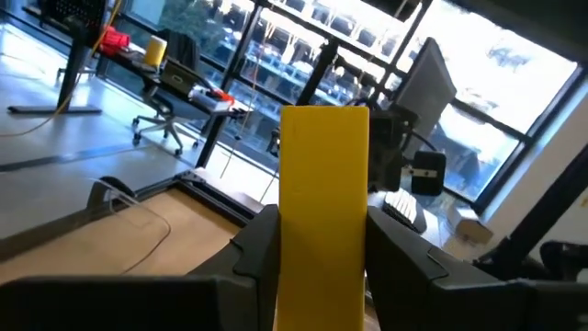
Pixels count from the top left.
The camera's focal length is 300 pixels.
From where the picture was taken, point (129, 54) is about 2266 millimetres away.
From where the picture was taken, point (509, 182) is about 3155 millimetres away.
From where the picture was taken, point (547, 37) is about 2828 millimetres away.
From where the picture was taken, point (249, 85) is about 3575 millimetres away.
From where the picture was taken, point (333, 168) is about 94 millimetres away.
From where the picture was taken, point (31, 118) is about 2470 millimetres away.
